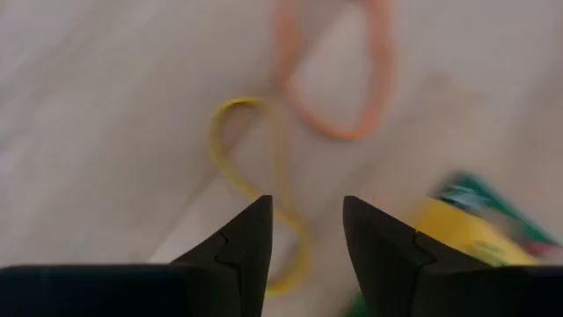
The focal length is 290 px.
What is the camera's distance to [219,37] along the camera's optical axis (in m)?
0.108

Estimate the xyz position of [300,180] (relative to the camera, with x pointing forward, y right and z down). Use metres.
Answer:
(0.122, 0.007, 0.008)

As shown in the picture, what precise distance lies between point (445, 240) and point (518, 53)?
0.302ft

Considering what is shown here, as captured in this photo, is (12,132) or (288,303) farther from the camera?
(288,303)

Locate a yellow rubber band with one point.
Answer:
(255, 190)

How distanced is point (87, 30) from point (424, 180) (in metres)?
0.149

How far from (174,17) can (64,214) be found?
87 mm

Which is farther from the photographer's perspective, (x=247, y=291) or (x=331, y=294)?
(x=331, y=294)

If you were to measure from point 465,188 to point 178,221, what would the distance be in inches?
5.14

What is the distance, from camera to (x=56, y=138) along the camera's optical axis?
105 mm

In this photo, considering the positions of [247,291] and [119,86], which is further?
[119,86]

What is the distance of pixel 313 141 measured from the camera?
0.120 m

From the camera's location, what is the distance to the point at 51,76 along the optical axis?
10.2cm

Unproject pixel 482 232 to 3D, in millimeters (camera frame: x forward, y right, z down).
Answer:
(110, 78, 28)

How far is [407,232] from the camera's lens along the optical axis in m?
0.073

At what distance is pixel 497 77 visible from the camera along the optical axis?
128mm

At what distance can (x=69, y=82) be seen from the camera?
103 mm

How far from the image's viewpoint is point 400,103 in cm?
12.3
